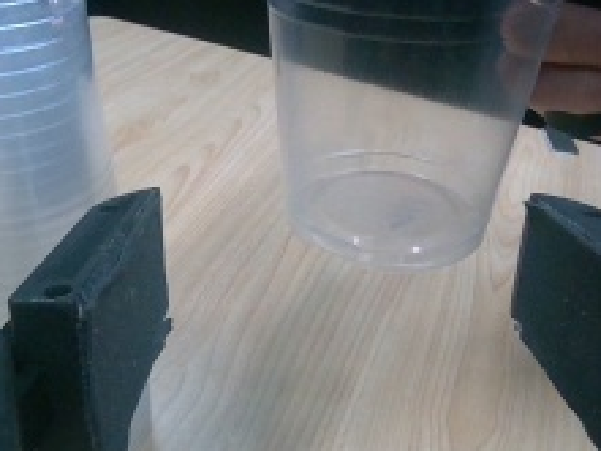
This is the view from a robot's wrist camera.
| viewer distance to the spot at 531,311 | 9.9 cm |
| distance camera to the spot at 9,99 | 13.7 cm |
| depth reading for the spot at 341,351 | 30.0 cm |
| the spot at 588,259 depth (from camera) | 8.3 cm |
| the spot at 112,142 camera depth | 43.9 cm |
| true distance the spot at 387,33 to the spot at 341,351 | 22.1 cm |
